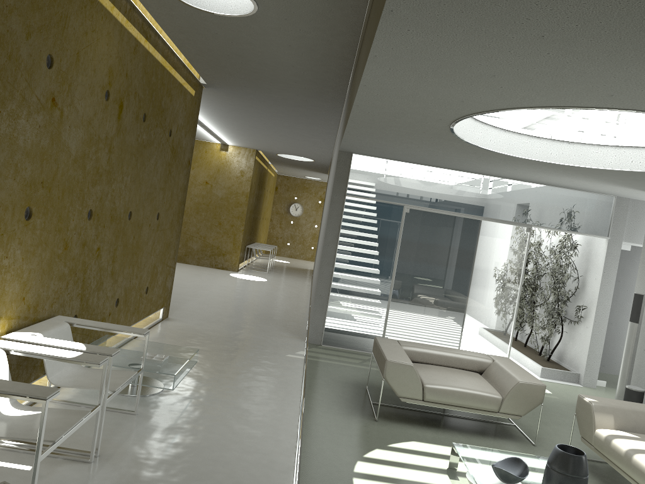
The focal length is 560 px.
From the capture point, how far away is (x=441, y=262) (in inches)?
304

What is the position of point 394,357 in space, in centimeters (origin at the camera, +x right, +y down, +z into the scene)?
(67, 106, 516)

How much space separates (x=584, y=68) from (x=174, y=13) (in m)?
3.52

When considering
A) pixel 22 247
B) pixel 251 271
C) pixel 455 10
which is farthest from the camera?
pixel 251 271

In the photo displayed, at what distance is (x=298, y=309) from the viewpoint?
10.5 meters

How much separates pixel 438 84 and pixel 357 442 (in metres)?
2.81

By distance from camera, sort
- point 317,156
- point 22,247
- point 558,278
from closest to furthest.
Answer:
1. point 22,247
2. point 558,278
3. point 317,156

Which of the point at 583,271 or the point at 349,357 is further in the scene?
the point at 583,271

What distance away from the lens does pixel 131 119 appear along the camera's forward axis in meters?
5.29

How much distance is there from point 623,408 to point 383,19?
3873 millimetres

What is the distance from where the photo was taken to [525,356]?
8597 mm

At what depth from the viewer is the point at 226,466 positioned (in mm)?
3708

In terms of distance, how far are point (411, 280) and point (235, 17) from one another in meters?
4.31

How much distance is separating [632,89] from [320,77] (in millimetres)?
3771

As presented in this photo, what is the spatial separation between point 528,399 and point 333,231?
354cm

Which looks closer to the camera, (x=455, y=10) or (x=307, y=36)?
(x=455, y=10)

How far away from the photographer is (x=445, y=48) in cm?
291

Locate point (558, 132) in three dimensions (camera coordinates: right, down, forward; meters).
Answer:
(2.38, -1.11, 5.63)

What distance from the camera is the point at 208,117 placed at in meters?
10.6

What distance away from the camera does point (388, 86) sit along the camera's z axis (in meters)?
3.85

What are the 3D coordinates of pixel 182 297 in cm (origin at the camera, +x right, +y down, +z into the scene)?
(-244, 97, 974)

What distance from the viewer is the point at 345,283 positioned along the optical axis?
305 inches

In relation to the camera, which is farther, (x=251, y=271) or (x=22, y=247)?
(x=251, y=271)
